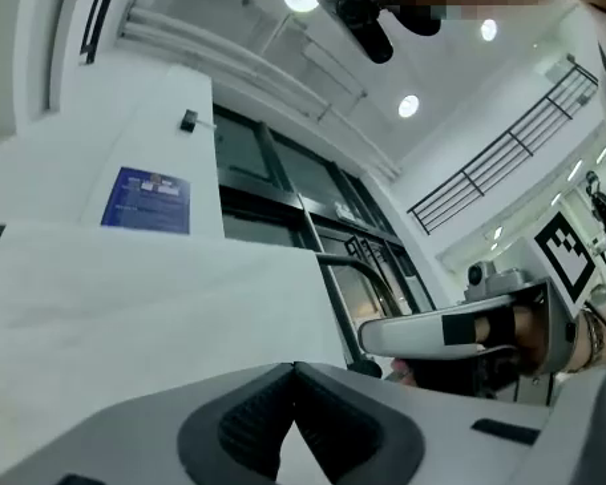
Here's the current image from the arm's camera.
lens-to-surface at 408,201 distance: 4.99 m
depth of the surface at 432,195: 4.61 m
the surface at 437,148 depth from viewpoint: 4.55 m
depth of the surface at 327,113: 3.37 m
the surface at 194,92 depth from viewpoint: 1.49 m
